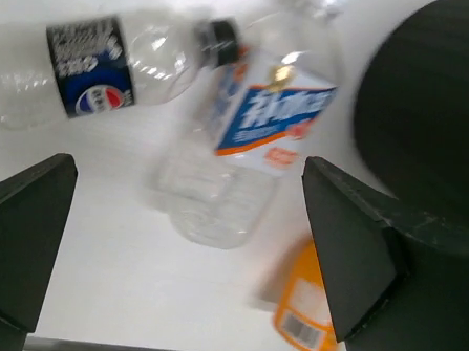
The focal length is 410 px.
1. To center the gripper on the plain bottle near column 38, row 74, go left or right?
Left
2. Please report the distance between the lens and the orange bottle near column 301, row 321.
35.9 cm
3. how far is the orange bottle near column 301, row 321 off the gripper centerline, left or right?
Right by 9.3 cm
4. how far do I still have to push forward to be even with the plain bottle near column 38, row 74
7.5 cm
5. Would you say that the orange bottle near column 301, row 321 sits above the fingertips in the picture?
No
